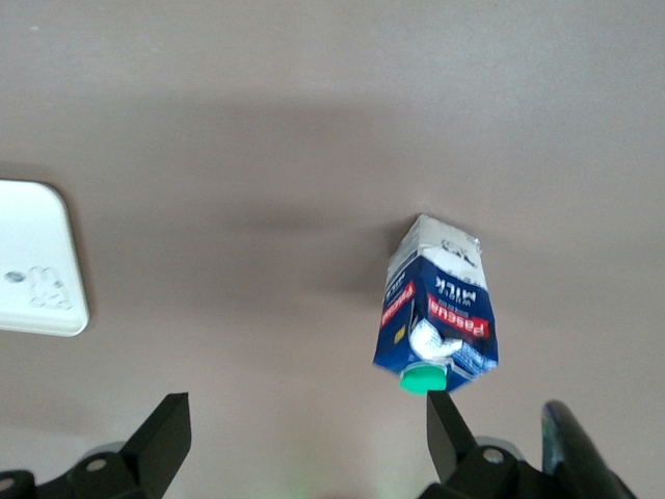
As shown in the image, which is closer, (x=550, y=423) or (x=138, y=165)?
(x=550, y=423)

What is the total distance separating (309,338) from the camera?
1.741 feet

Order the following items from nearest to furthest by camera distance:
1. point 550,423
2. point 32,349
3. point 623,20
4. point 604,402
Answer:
point 550,423, point 623,20, point 604,402, point 32,349

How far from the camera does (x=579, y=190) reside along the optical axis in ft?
1.38

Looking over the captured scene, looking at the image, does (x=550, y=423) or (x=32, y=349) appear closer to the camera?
(x=550, y=423)

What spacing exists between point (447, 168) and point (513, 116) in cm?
8.1

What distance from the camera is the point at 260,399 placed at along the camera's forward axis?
581 mm

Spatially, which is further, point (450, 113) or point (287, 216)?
point (287, 216)

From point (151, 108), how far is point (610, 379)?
0.64 metres

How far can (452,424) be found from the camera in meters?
0.12

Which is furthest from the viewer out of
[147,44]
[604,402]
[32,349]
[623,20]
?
[32,349]

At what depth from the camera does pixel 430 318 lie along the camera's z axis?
0.951 ft

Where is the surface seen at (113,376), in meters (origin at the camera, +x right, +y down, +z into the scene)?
(-0.333, 0.189, 0.601)

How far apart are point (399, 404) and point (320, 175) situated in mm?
332

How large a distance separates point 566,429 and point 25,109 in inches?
23.20

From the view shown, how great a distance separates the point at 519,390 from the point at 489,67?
395mm

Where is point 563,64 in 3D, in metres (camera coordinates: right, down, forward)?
(0.218, -0.177, 0.379)

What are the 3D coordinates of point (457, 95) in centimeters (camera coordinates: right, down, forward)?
(12.3, -15.6, 40.1)

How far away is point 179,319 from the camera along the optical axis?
0.55 meters

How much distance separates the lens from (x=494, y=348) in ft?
0.94

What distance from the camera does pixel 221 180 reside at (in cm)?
46.4

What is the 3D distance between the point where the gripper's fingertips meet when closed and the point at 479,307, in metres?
0.21

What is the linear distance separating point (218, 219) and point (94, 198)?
0.16 metres

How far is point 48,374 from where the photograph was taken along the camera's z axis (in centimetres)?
61.6

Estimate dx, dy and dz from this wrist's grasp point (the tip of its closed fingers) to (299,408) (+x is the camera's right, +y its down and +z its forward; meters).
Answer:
(-0.040, 0.166, 0.414)

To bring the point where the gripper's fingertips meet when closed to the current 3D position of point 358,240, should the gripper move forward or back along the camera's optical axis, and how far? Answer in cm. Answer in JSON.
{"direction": "forward", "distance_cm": 30.8}

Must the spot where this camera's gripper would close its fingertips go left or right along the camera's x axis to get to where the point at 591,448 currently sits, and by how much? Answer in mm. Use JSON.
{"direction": "right", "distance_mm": 77}
